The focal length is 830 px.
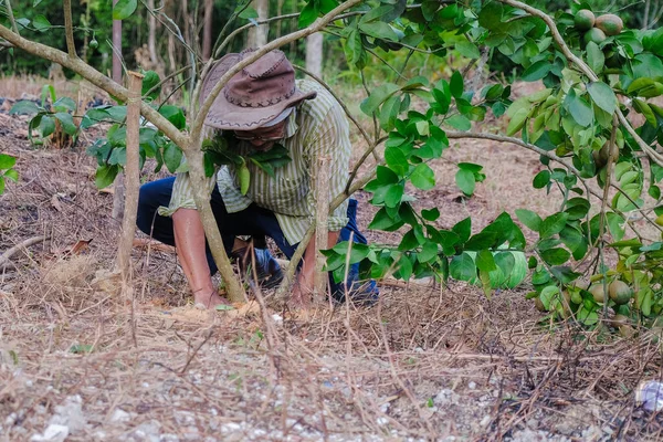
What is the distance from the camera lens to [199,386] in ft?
7.09

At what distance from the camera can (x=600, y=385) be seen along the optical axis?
2.46 metres

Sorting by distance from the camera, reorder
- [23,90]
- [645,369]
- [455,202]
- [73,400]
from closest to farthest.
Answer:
[73,400] → [645,369] → [455,202] → [23,90]

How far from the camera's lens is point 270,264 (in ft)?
13.1

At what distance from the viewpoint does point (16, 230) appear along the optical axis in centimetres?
417

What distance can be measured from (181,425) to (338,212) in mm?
1453

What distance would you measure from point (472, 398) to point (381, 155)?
4577 mm

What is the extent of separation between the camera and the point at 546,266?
2.97 meters

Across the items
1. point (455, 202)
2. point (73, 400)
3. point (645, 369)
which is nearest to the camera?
point (73, 400)

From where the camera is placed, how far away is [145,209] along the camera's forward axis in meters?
3.55

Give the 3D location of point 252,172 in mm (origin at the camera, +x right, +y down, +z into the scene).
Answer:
(-316, -192, 3307)

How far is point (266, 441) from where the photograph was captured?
1.96 metres

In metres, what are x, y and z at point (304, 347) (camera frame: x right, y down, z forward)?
(-0.08, 0.36, 2.35)

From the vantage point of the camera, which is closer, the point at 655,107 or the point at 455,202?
the point at 655,107

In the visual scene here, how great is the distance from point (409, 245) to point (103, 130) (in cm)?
372

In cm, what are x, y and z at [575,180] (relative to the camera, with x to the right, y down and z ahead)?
(89, -15, 303)

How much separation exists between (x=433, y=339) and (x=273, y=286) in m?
1.27

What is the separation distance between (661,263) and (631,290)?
15 cm

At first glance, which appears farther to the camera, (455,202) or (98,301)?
(455,202)

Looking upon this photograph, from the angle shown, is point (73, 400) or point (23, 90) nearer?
point (73, 400)

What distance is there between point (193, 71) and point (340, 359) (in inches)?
47.0

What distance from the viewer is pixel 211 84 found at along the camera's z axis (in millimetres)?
2994

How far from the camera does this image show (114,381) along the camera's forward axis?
2.16 metres
